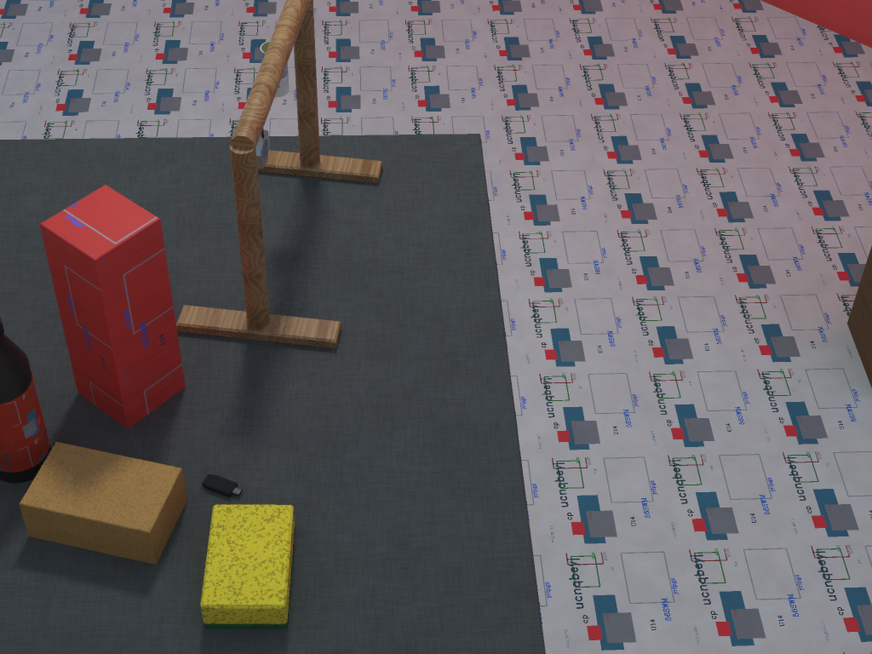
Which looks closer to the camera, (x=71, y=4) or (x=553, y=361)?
(x=553, y=361)

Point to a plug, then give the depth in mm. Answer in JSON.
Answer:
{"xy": [221, 485], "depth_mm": 1237}

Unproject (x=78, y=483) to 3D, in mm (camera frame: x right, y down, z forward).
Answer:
(-304, 133, 1185)

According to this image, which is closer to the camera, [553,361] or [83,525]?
[83,525]

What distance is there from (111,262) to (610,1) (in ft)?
8.654

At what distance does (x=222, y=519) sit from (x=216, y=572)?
0.178 ft

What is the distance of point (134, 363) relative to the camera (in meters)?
1.251

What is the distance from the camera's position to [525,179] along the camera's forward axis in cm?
303.7

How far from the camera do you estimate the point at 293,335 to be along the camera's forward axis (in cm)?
136.7

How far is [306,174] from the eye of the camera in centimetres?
156.4

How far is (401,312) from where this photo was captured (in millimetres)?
1412

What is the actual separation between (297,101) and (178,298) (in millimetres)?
257

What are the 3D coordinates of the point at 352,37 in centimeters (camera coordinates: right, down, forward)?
(-20.4, -71.3, 342.9)

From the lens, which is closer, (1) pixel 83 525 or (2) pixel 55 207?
(1) pixel 83 525

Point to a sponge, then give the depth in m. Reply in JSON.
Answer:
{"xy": [249, 567], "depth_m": 1.142}

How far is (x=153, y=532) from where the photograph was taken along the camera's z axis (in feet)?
3.803

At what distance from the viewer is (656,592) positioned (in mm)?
2264

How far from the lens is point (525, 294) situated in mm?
2771

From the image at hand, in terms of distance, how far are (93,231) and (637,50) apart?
244.9cm
